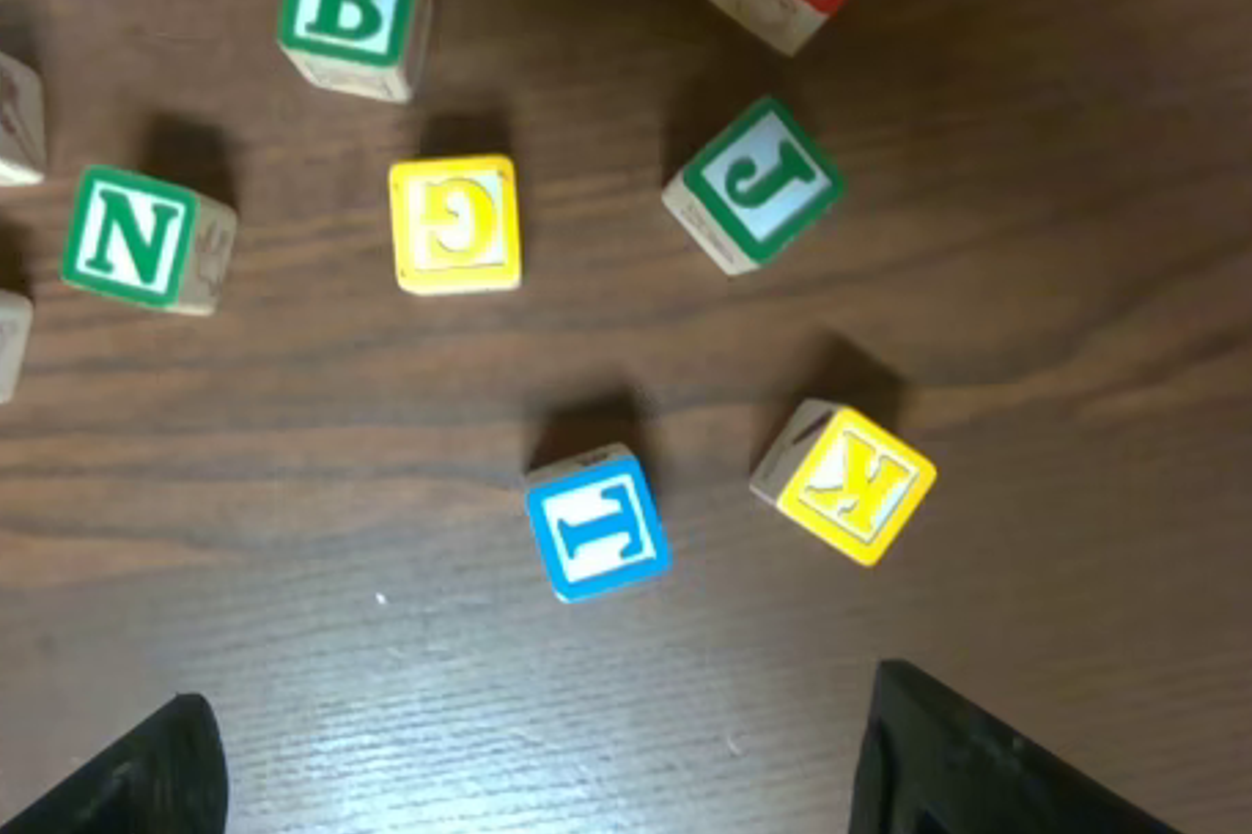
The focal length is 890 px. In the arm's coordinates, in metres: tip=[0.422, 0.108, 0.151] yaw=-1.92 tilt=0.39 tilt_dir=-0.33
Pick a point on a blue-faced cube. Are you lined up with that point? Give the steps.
Blue-faced cube: at (588, 495)
Spot straight below the gripper: (527, 536)
Error right in the picture ≈ 0.015 m
Error up in the picture ≈ 0.015 m
Picture right, in the arm's axes = (cos(yaw), sin(yaw)) = (cos(-1.92), sin(-1.92)) = (-0.342, -0.940)
Picture up, in the arm's axes = (-sin(yaw), cos(yaw)) = (0.940, -0.342)
Move = error right × picture right + error up × picture up = 0.015 × (-0.342, -0.940) + 0.015 × (0.940, -0.342) = (0.009, -0.019) m
Goal = tip + move = (0.422, 0.108) + (0.009, -0.019) = (0.431, 0.089) m
Distance to move = √(0.009² + (-0.019)²) = 0.021 m
Lined up (within 0.02 m)? 0.021 ≥ 0.02, so no
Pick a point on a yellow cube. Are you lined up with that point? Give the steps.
Yellow cube: at (454, 193)
Spot straight below the gripper: (527, 536)
Error right in the picture ≈ -0.019 m
Error up in the picture ≈ 0.088 m
Picture right, in the arm's axes = (cos(yaw), sin(yaw)) = (cos(-1.92), sin(-1.92)) = (-0.342, -0.940)
Picture up, in the arm's axes = (-sin(yaw), cos(yaw)) = (0.940, -0.342)
Move = error right × picture right + error up × picture up = -0.019 × (-0.342, -0.940) + 0.088 × (0.940, -0.342) = (0.089, -0.012) m
Goal = tip + move = (0.422, 0.108) + (0.089, -0.012) = (0.511, 0.096) m
Distance to move = √(0.089² + (-0.012)²) = 0.090 m
Lined up (within 0.02 m)? 0.090 ≥ 0.02, so no
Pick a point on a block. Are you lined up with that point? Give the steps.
Block: at (844, 478)
Spot straight below the gripper: (527, 536)
Error right in the picture ≈ 0.078 m
Error up in the picture ≈ 0.020 m
Picture right, in the arm's axes = (cos(yaw), sin(yaw)) = (cos(-1.92), sin(-1.92)) = (-0.342, -0.940)
Picture up, in the arm's axes = (-sin(yaw), cos(yaw)) = (0.940, -0.342)
Move = error right × picture right + error up × picture up = 0.078 × (-0.342, -0.940) + 0.020 × (0.940, -0.342) = (-0.008, -0.080) m
Goal = tip + move = (0.422, 0.108) + (-0.008, -0.080) = (0.414, 0.028) m
Distance to move = √((-0.008)² + (-0.080)²) = 0.080 m
Lined up (within 0.02 m)? 0.080 ≥ 0.02, so no
